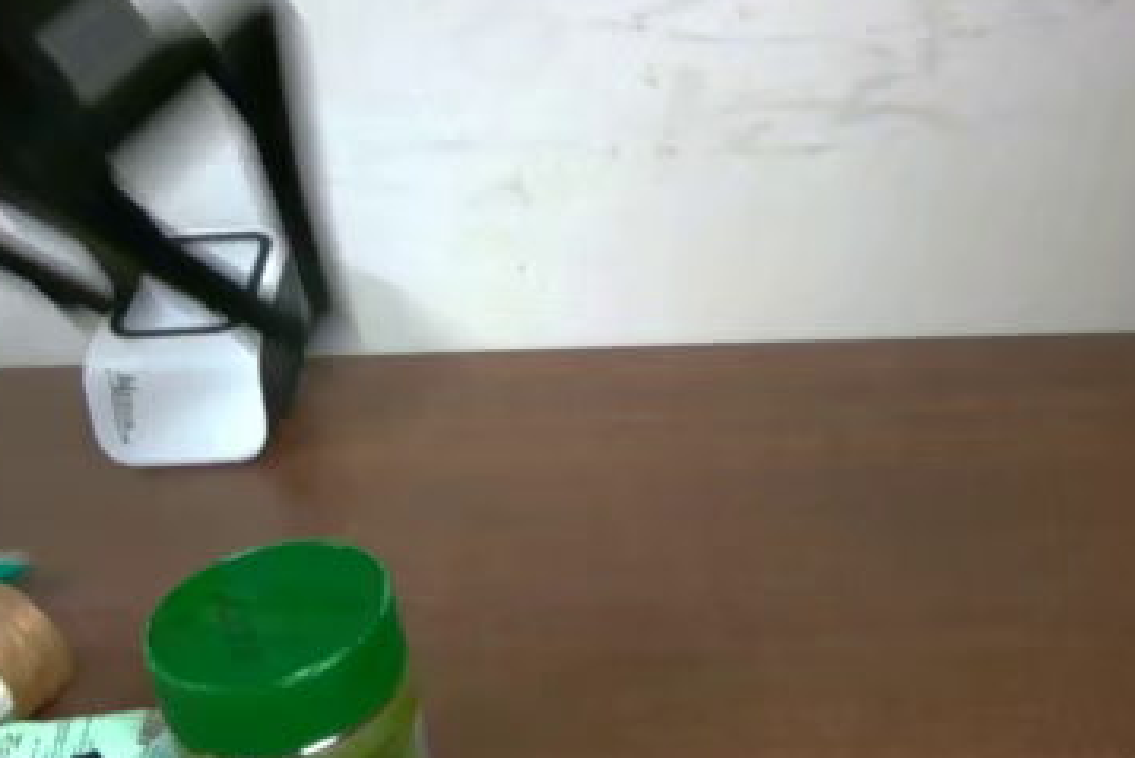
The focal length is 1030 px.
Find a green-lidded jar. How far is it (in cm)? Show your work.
Position in the image: (277, 648)
Endpoints: (183, 753), (414, 695)
Size in pixels = √((414 − 183)² + (753 − 695)²) = 238 px
True size ≈ 6.1 cm
Distance from the camera = focal length × true size ÷ size in pixels = 1030 × 6.1 ÷ 238 = 26.4 cm
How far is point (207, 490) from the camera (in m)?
0.52
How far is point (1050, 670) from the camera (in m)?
0.36
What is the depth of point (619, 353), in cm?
63.3
